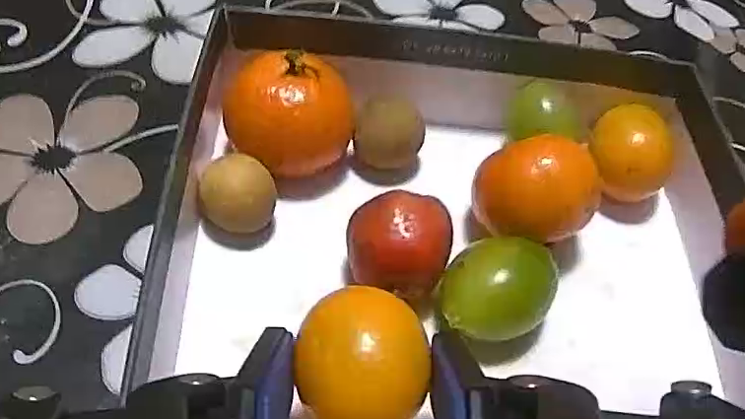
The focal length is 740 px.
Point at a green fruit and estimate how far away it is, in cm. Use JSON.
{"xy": [499, 288], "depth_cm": 19.7}
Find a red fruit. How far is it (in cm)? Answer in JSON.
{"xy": [400, 235], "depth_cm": 20.1}
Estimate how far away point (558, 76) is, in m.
0.259
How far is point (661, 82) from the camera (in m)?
0.258
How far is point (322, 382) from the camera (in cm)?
14.4
